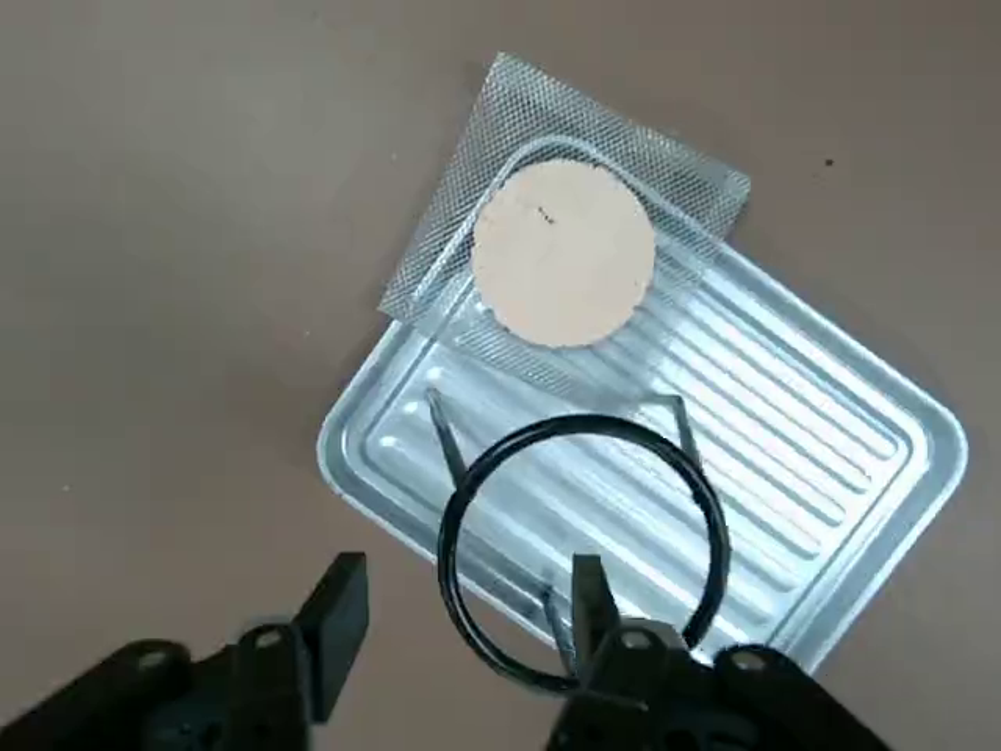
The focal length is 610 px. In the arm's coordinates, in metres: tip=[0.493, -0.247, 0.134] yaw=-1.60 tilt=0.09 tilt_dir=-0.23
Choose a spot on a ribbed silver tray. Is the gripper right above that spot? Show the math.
Ribbed silver tray: at (845, 454)
Spot straight below the gripper: (486, 477)
Error right in the picture ≈ 0.174 m
Error up in the picture ≈ 0.009 m
Picture right, in the arm's axes = (cos(yaw), sin(yaw)) = (cos(-1.60), sin(-1.60)) = (-0.029, -1.000)
Picture up, in the arm's axes = (-sin(yaw), cos(yaw)) = (1.000, -0.029)
Move = error right × picture right + error up × picture up = 0.174 × (-0.029, -1.000) + 0.009 × (1.000, -0.029) = (0.004, -0.174) m
Goal = tip + move = (0.493, -0.247) + (0.004, -0.174) = (0.497, -0.421) m
Distance to move = √(0.004² + (-0.174)²) = 0.174 m
Lined up (within 0.02 m)? 0.174 ≥ 0.02, so no
